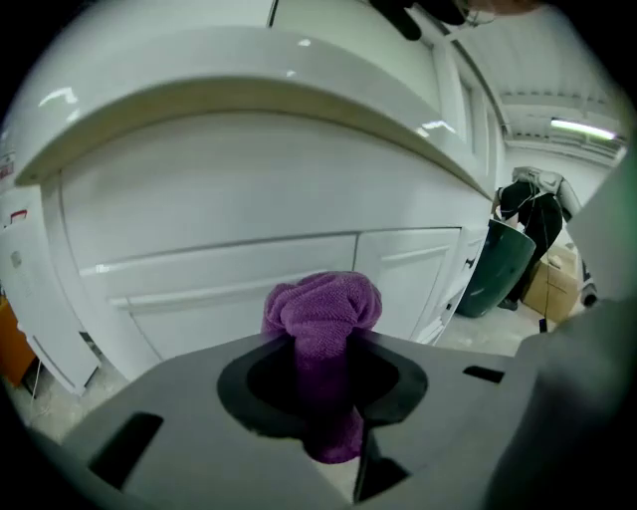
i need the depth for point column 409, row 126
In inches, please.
3.7

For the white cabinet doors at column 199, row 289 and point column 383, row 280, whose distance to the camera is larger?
point column 383, row 280

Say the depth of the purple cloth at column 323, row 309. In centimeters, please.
8.1

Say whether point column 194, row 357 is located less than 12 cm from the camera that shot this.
Yes

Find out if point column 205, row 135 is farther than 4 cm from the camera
Yes

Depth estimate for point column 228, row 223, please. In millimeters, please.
95

